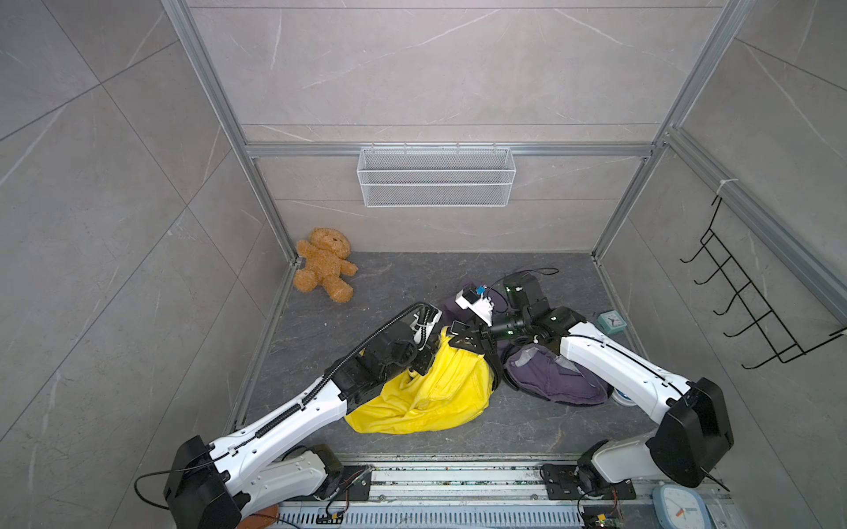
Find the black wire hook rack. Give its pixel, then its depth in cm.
(768, 324), 65.5 cm
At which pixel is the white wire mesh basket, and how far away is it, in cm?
(379, 177), 91.0 cm
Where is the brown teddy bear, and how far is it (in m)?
(324, 256), 1.097 m
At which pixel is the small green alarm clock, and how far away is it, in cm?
(611, 322), 101.2 cm
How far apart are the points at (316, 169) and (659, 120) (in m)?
0.998
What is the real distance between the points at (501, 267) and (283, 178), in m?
0.797
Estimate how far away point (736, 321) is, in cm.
72.1
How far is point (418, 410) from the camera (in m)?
0.779
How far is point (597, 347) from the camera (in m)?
0.525
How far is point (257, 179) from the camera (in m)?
0.987
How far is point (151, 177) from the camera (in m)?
0.646
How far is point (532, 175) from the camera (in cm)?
102.0
